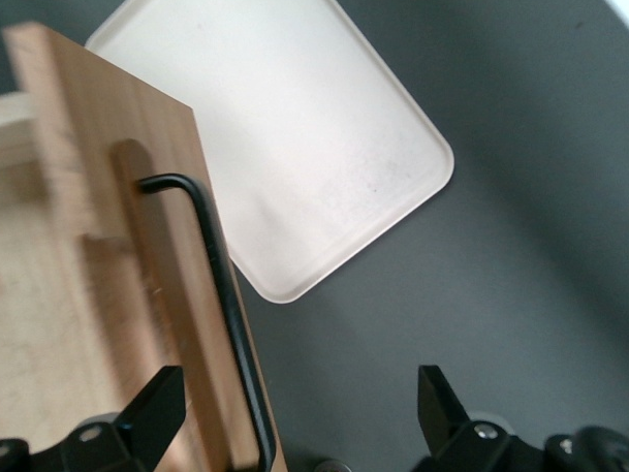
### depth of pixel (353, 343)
approx. 18.6 in

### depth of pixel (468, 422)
approx. 3.9 in

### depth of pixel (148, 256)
approx. 7.1 in

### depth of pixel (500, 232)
approx. 17.1 in

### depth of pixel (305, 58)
approx. 17.4 in

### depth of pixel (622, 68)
approx. 15.7 in

